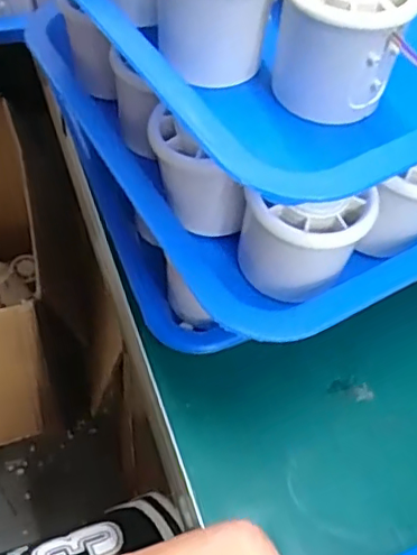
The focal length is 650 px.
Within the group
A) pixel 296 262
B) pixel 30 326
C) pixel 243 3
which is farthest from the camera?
pixel 30 326

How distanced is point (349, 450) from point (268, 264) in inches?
4.43

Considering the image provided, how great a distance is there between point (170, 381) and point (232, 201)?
0.10 meters

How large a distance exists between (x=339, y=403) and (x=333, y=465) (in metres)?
0.03

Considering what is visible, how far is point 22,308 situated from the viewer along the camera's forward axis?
71.7 cm

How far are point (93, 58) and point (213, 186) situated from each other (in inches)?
5.32

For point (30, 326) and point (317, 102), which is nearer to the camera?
point (317, 102)

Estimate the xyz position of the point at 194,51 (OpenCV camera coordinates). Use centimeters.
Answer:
(-0.7, -10.6, 29.6)

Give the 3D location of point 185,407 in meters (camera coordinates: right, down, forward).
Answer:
(-0.012, 0.068, 0.345)

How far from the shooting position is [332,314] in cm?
27.7

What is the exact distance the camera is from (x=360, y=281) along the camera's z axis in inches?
11.32

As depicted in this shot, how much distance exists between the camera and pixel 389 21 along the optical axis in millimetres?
251

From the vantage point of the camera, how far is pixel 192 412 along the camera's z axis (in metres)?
0.34

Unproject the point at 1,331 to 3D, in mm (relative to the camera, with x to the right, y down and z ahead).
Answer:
(-230, 59, 721)

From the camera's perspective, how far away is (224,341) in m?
0.34

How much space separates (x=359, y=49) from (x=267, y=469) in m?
0.20

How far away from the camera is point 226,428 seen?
0.34m

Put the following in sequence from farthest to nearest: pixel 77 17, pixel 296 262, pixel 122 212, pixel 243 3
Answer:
pixel 122 212 > pixel 77 17 > pixel 296 262 > pixel 243 3

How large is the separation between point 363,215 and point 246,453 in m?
0.14

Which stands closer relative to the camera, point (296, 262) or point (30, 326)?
point (296, 262)

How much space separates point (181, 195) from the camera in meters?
0.31

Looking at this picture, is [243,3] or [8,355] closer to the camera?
[243,3]

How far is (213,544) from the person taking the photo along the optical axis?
0.18m
